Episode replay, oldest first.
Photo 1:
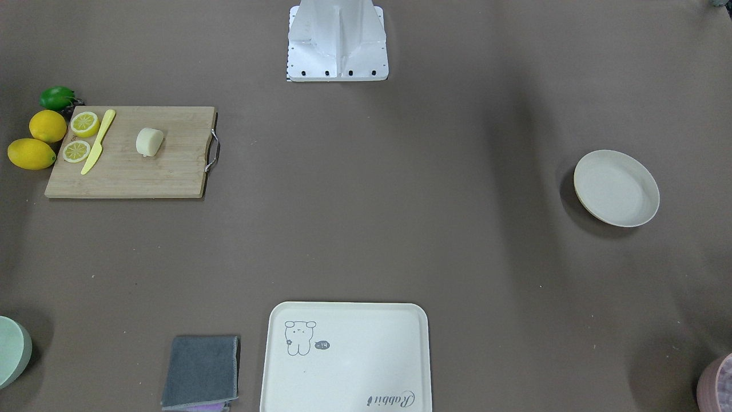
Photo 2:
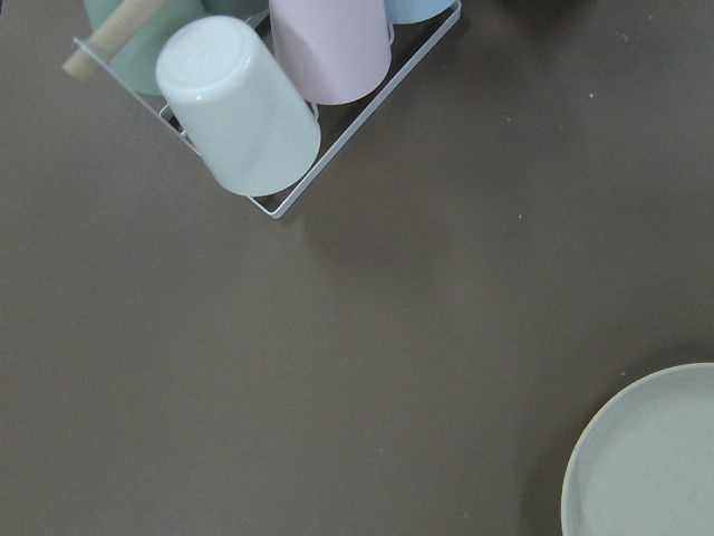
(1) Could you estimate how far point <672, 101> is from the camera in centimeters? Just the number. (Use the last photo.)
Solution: 38.3
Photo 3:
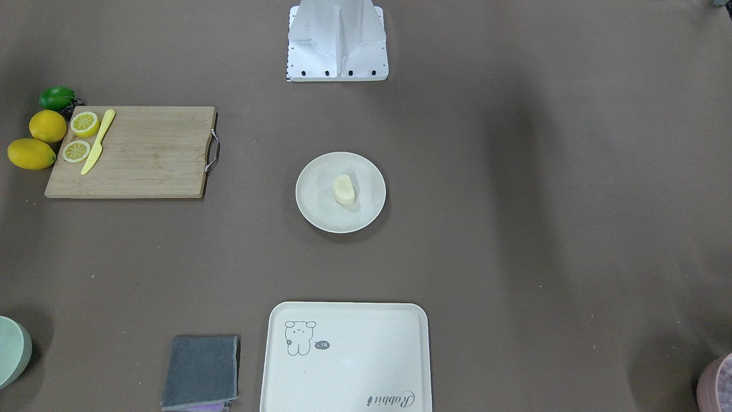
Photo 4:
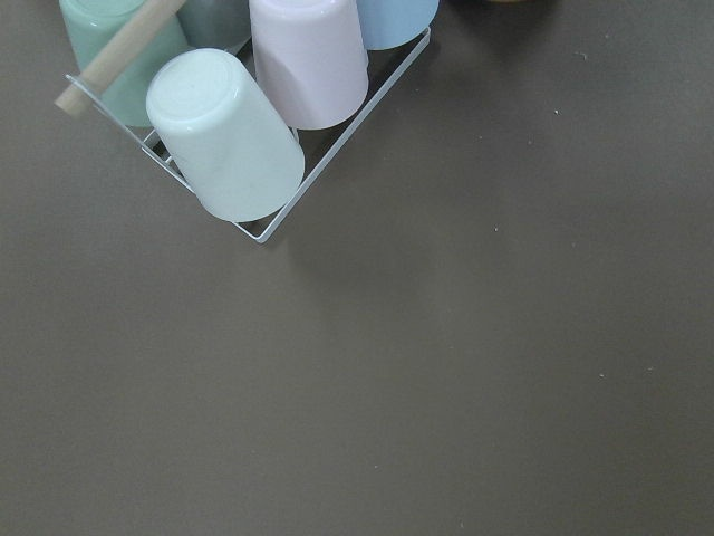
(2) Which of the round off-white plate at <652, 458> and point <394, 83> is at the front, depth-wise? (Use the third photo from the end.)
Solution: round off-white plate at <652, 458>
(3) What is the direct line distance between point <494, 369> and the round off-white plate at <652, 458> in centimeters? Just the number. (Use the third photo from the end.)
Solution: 11.7
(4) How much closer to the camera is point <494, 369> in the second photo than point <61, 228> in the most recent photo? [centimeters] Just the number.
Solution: 6.5
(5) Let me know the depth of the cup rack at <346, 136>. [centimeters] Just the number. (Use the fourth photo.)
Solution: 42.9
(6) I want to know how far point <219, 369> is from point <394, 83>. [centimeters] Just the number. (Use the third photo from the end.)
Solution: 25.8
